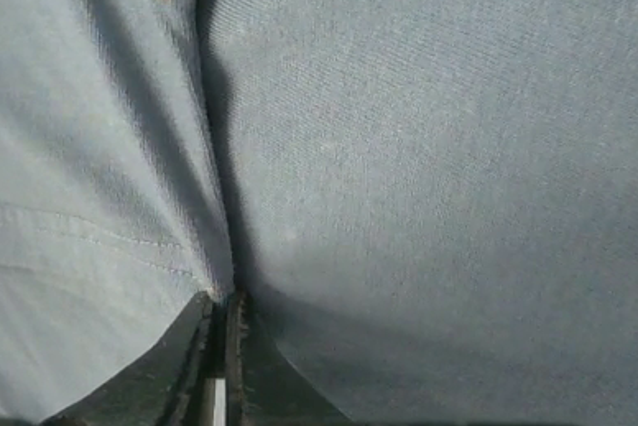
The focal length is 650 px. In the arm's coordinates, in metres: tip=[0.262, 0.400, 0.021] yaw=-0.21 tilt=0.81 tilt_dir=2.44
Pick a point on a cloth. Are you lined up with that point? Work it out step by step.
Cloth: at (433, 84)
Where the gripper would land, going straight down: (231, 303)
Gap right in the image ~ 0.043 m
Gap up in the image ~ 0.061 m
Image right, in the arm's axes = (cos(yaw), sin(yaw)) = (cos(-0.21), sin(-0.21)) = (0.978, -0.208)
Image up, in the arm's axes = (-sin(yaw), cos(yaw)) = (0.208, 0.978)
Move = gap right * image right + gap up * image up = 0.043 * (0.978, -0.208) + 0.061 * (0.208, 0.978) = (0.055, 0.051) m
Target = tip + move = (0.262, 0.400) + (0.055, 0.051) = (0.317, 0.451) m
Length of the move = sqrt(0.055**2 + 0.051**2) = 0.075 m
Lined up (within 0.02 m)? 0.075 >= 0.02, so no
